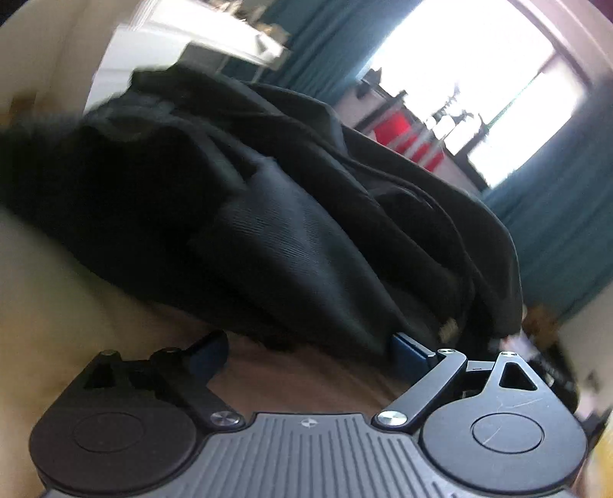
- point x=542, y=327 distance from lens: 140cm
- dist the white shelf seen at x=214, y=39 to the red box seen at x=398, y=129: 97cm
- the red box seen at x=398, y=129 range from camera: 122cm
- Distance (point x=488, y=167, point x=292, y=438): 211cm
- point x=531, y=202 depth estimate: 138cm
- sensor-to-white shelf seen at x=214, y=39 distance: 92cm
